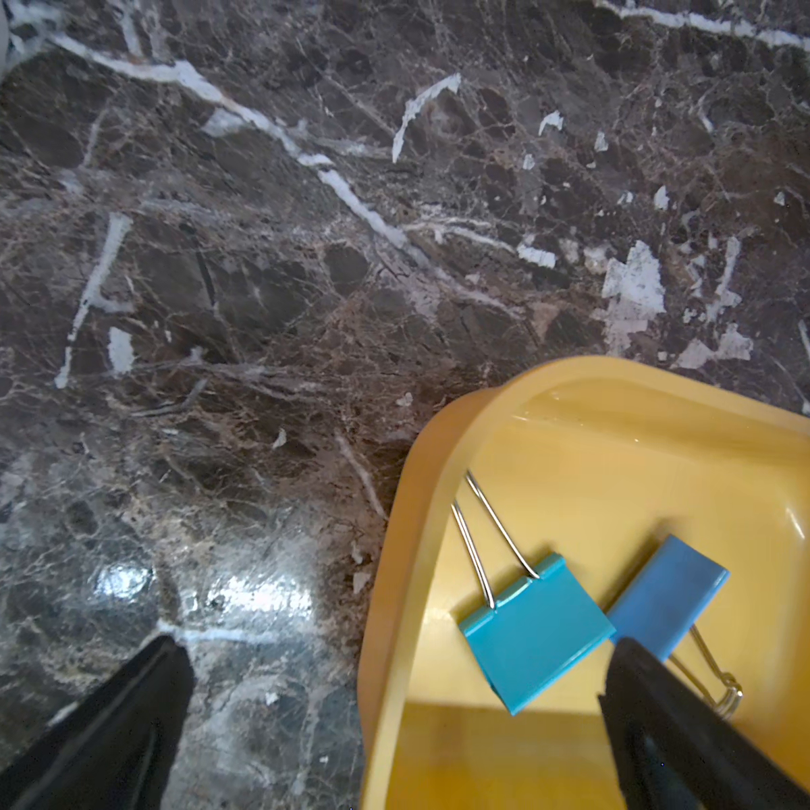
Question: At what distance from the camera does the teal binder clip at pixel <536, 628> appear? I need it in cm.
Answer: It's 17.5 centimetres away.

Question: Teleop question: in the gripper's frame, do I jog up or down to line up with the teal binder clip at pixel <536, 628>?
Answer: Go down.

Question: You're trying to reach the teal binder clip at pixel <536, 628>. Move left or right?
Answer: Right for the teal binder clip at pixel <536, 628>.

